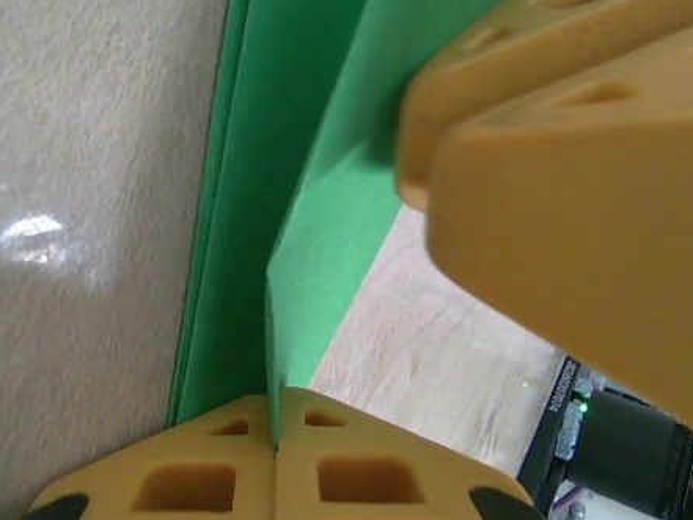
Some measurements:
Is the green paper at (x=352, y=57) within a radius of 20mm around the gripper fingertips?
No.
